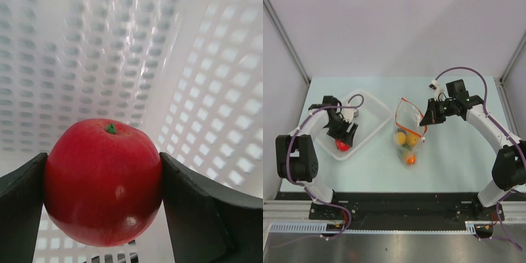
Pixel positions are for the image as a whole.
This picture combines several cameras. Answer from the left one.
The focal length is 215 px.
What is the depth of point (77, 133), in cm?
12.2
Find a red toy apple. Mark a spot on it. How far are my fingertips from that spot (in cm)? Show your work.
Where the fingertips would meet: pixel (103, 156), depth ≈ 14.9 cm
Red toy apple: pixel (104, 181), depth ≈ 10.4 cm
Ahead = object depth − fingertip depth = 10.4 − 14.9 = -4.5 cm
Right of the fingertips ≈ 0.1 cm
Down from the fingertips ≈ 0.7 cm
Distance = √(ahead² + right² + down²) = √((-4.5)² + 0.1² + 0.7²) = 4.6 cm
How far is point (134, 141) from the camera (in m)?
0.122
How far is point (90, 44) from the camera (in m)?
0.154
